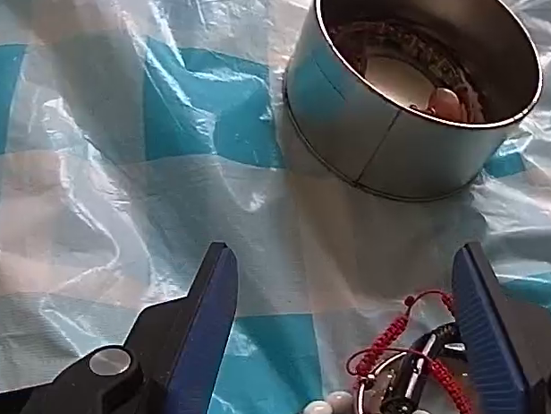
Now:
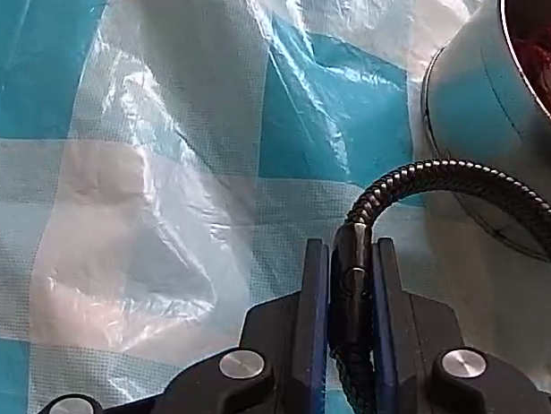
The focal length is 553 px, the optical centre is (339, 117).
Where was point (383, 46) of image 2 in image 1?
[245, 48]
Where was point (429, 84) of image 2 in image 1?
[288, 73]
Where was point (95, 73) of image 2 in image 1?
[21, 104]
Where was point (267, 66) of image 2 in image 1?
[143, 78]
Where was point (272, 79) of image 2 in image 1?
[148, 87]
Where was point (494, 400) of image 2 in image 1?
on the gripper
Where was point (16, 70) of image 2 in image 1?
out of view
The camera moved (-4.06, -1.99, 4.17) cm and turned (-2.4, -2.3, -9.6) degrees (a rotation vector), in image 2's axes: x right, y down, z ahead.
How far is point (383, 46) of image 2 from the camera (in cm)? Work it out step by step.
Match in image 1: (245, 48)
Lens distortion: small
Without the rotation = (245, 48) rotated by (2.4, 2.3, 9.6) degrees = (282, 12)
Shift in x = 282 - 383 = -101 px
Pixels from centre = 282 - 339 = -57 px
Depth = (focal length · move right - pixels from centre · move ahead) / shift = (553 · (-4.06) - (-57) · 4.17) / (-101) = (-2245.18 - (-237.69)) / (-101) = -2007.49 / (-101) = 19.9 cm
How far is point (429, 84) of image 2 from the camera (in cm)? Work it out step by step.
Match in image 1: (288, 73)
Lens distortion: small
Without the rotation = (288, 73) rotated by (2.4, 2.3, 9.6) degrees = (320, 44)
Shift in x = 320 - 429 = -109 px
Pixels from centre = 320 - 339 = -19 px
Depth = (focal length · move right - pixels from centre · move ahead) / shift = (553 · (-4.06) - (-19) · 4.17) / (-109) = (-2245.18 - (-79.23)) / (-109) = -2165.95 / (-109) = 19.9 cm
